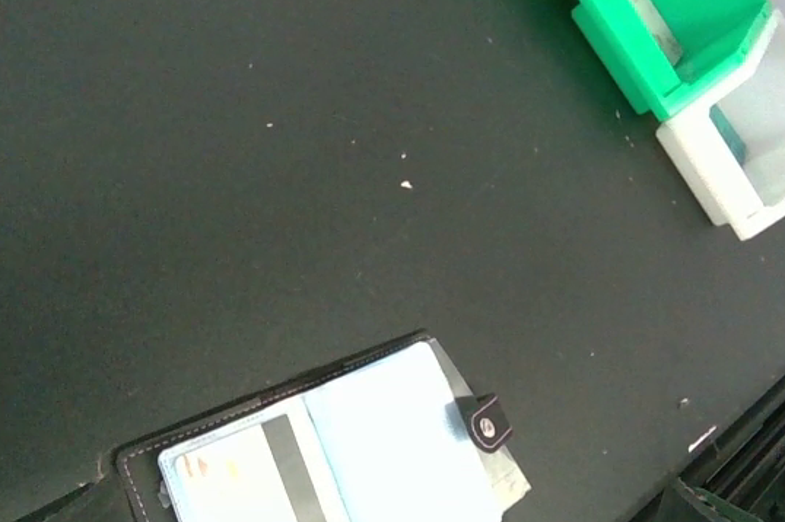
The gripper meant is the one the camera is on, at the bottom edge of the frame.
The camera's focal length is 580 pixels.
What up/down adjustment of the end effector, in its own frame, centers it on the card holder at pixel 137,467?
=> down 6.7 cm
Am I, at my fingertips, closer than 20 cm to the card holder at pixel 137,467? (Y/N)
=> Y
